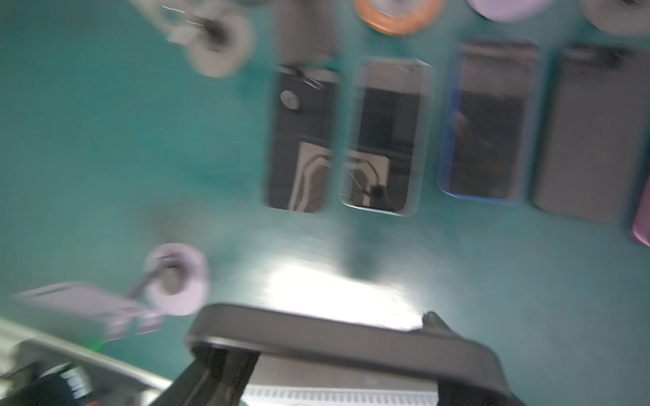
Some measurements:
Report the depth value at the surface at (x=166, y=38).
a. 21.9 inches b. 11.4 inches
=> b
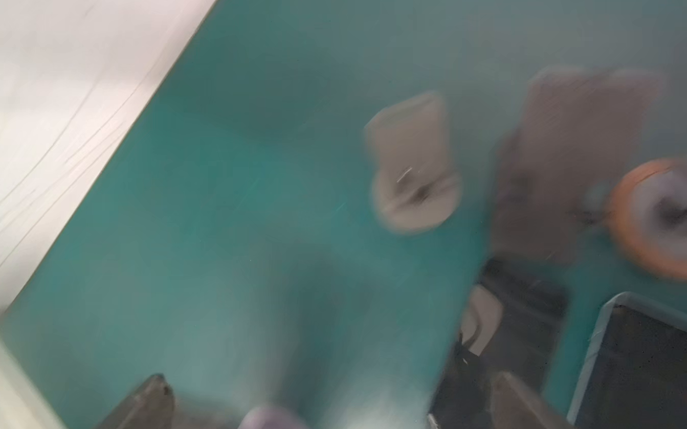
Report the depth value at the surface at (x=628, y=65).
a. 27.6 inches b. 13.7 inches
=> b
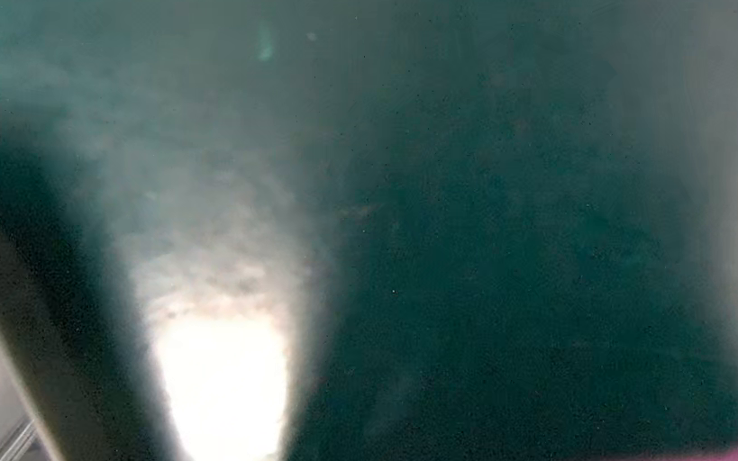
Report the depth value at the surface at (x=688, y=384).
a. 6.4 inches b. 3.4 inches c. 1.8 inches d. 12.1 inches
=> b
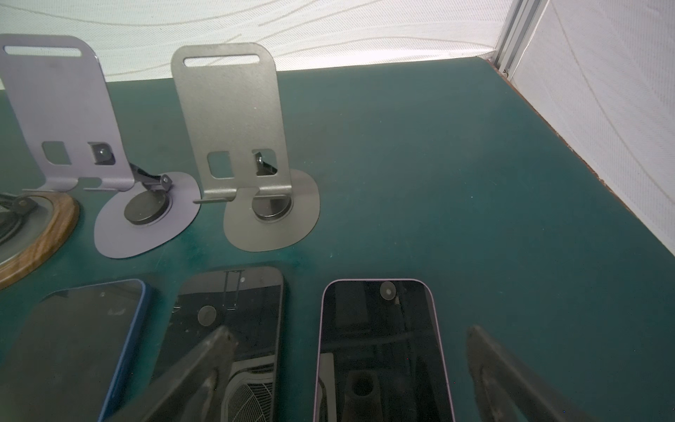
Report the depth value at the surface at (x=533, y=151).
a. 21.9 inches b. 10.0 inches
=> b
